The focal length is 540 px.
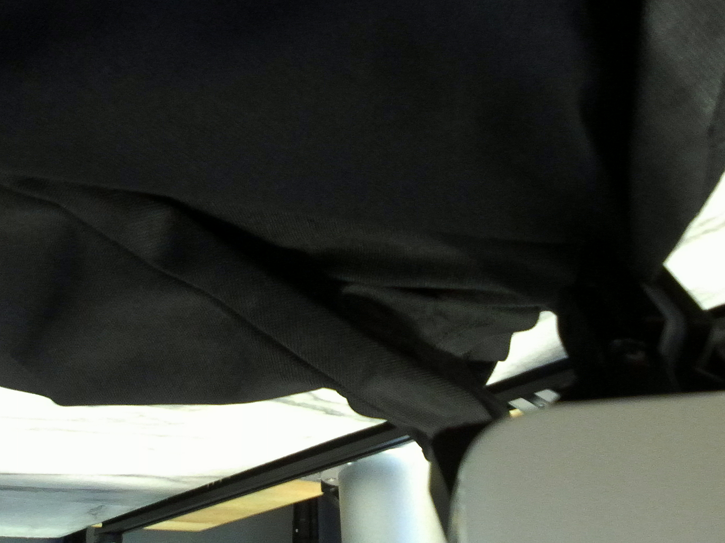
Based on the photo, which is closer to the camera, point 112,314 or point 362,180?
point 362,180

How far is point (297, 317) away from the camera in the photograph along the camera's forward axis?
16.9 cm

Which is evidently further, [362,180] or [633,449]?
[362,180]

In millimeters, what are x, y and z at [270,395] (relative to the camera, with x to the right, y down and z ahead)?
(-31, 43, 188)

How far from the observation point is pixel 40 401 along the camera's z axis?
0.29 metres

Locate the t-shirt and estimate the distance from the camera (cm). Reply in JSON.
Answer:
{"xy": [256, 200], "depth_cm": 13.7}

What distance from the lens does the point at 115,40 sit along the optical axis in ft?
0.37

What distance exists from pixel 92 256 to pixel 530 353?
0.22 meters

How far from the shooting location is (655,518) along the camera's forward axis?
0.196ft

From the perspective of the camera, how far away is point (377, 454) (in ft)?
1.41

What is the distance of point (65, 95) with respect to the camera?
0.390ft

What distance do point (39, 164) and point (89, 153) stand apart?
0.01 meters

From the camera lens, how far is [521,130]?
0.12 m

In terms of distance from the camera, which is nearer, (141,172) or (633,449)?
(633,449)

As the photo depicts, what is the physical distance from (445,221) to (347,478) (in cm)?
36.3

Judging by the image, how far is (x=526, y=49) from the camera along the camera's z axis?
4.40 inches

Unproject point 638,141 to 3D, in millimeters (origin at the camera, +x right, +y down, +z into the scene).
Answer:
(60, -28, 117)

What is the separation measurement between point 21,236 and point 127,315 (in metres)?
0.04
